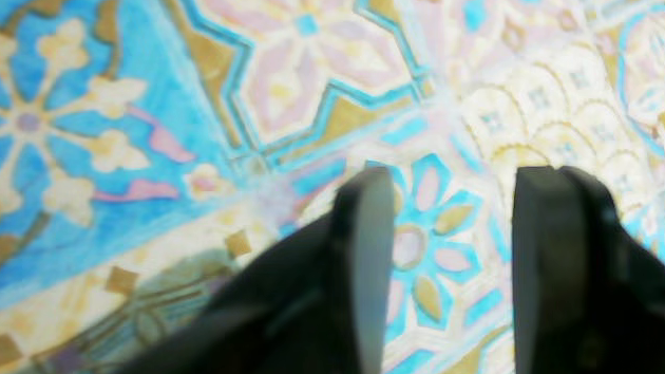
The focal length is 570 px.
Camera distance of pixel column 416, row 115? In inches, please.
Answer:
Estimated at 9.1 in.
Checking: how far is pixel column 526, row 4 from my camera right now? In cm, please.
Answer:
Its depth is about 25.8 cm.
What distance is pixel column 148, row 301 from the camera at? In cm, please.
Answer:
About 19.3 cm from the camera.
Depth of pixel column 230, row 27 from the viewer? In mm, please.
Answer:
Depth: 215 mm.
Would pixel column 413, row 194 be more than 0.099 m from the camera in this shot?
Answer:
Yes.
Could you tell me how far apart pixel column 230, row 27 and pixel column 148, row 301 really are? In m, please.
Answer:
Looks like 0.095 m.
